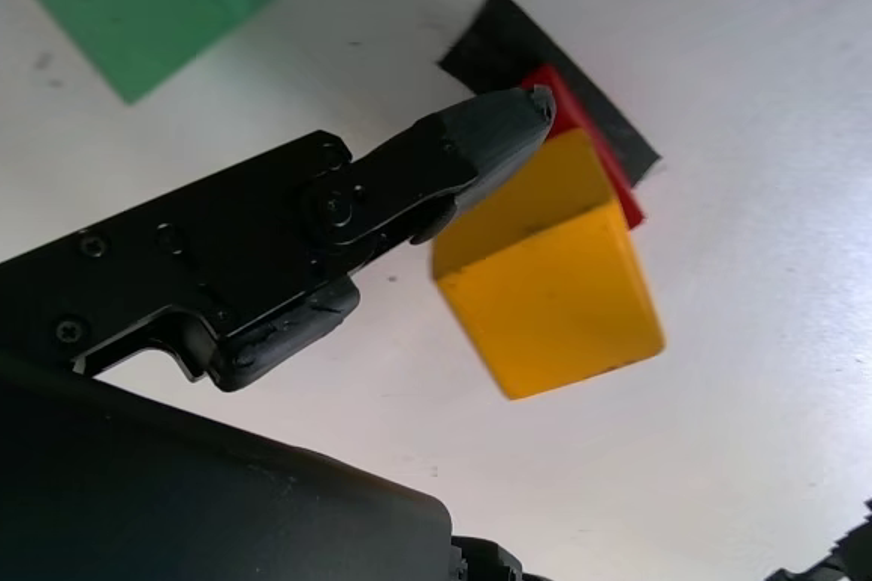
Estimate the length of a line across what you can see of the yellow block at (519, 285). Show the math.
True size: about 4.4 cm
Edges: (456, 315), (628, 235)
Size in pixels = sqrt((628 - 456)^2 + (315 - 235)^2) = 190 px
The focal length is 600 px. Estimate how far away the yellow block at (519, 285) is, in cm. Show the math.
Depth = focal length * true size / size in pixels = 600 * 4.4 / 190 = 13.9 cm
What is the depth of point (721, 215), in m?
0.233
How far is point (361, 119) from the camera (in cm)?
21.5
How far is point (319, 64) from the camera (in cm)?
20.3
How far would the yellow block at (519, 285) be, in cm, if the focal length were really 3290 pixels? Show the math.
Depth = focal length * true size / size in pixels = 3290 * 4.4 / 190 = 76.2 cm
